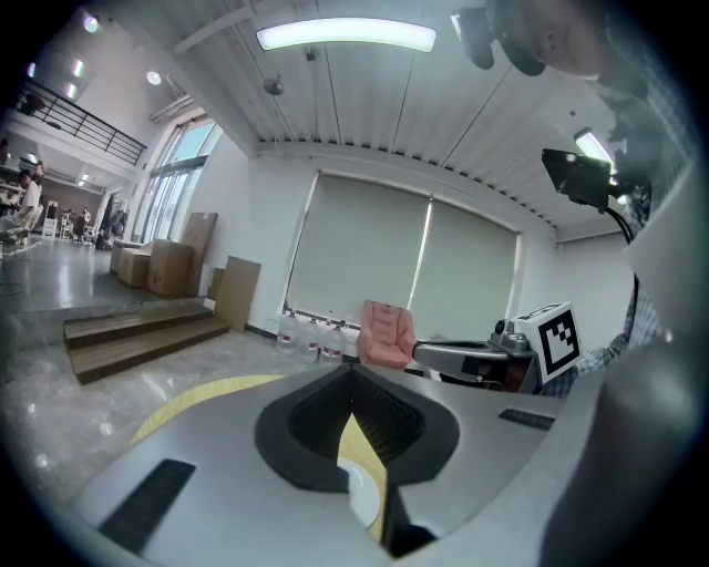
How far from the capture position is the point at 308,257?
2146 mm

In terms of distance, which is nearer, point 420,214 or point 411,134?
point 411,134

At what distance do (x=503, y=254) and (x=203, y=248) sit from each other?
4.38 meters

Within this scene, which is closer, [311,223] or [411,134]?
[411,134]

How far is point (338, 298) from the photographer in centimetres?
212.3

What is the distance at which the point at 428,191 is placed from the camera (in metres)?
1.97

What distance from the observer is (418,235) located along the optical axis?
2.10 m

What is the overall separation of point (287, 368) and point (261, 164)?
2776mm

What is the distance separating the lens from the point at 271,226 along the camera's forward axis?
6.609 feet

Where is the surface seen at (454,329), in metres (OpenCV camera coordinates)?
(1.448, 0.655, 2.075)

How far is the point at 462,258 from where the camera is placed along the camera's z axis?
2.08 m

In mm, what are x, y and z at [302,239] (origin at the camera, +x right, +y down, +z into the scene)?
(-644, -576, 2150)

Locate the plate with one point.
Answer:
(360, 495)

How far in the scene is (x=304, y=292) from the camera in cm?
214.2

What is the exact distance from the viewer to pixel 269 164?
2.01 metres

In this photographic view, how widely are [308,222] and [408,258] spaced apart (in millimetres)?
1415

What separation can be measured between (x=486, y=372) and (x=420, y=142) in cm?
225.8
